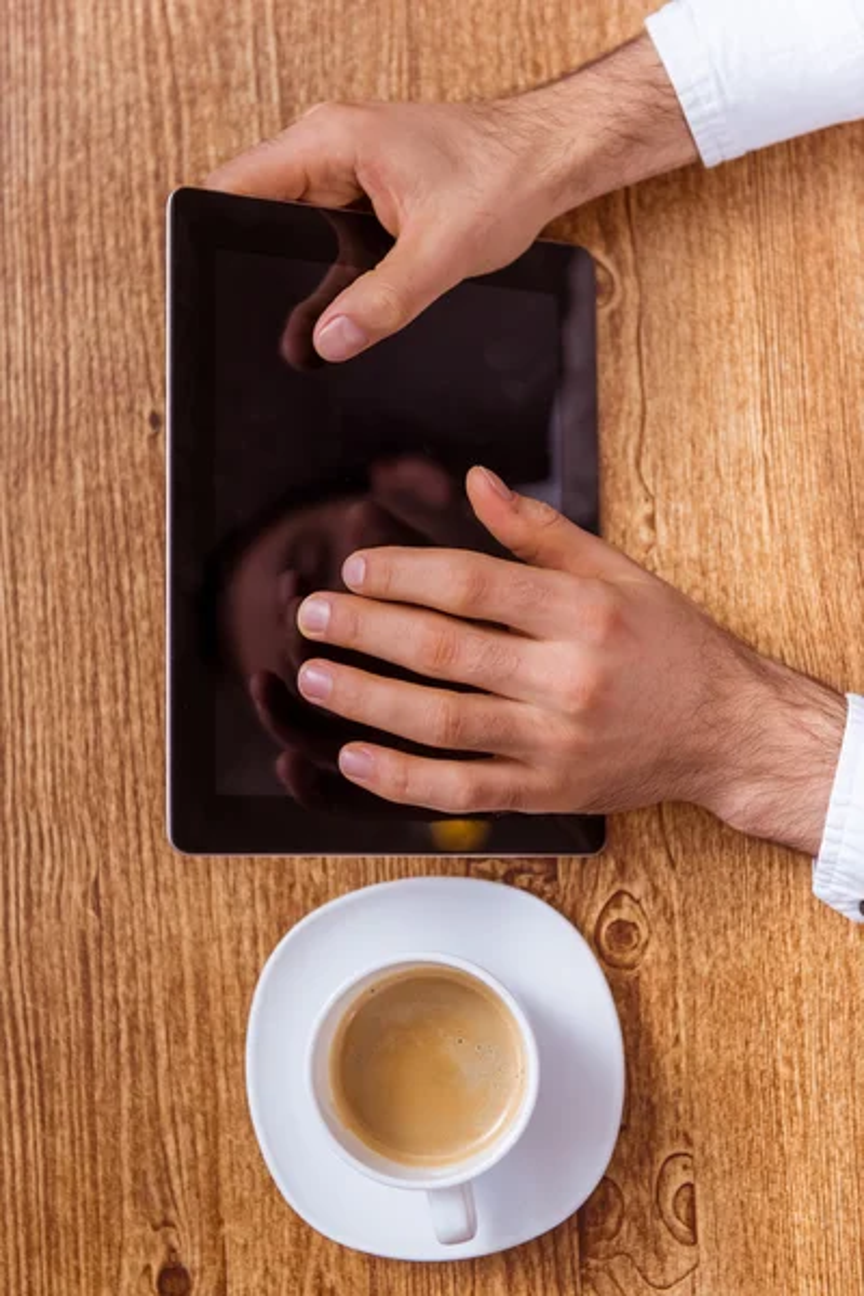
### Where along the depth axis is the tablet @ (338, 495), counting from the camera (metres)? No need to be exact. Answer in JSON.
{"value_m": 0.69}

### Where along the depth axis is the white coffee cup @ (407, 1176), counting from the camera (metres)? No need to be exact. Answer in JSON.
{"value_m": 0.67}

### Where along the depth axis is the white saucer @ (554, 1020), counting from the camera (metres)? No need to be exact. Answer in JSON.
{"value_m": 0.71}

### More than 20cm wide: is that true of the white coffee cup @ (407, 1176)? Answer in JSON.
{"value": false}

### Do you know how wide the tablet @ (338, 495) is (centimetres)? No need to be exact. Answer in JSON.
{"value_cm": 16}

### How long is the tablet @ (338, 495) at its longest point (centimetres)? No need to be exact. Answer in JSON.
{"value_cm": 24}

